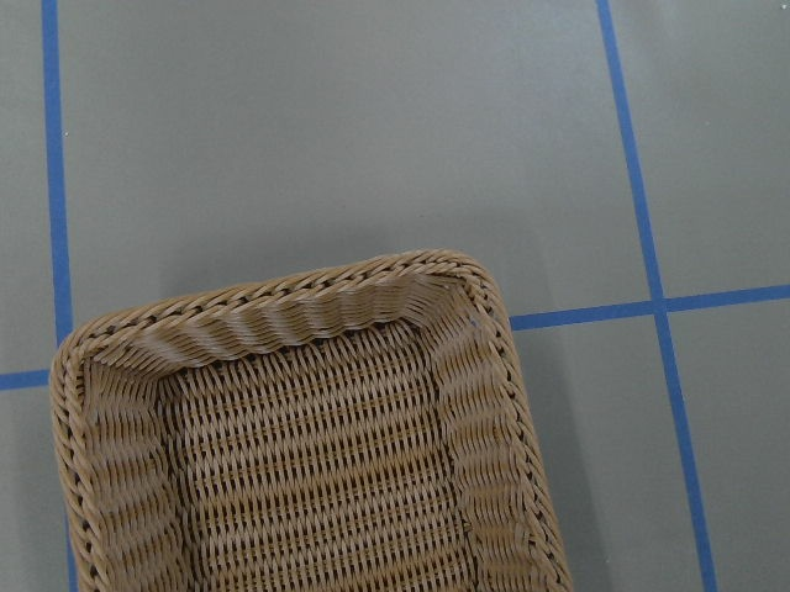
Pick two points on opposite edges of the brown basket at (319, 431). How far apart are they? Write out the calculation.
Actual span ≈ 24.7 cm
Edges: (64, 492), (528, 414)
Span in pixels = √((528 − 64)² + (492 − 414)²) = 471 px
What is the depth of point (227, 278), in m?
0.382
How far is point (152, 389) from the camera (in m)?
0.353
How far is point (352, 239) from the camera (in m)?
0.395
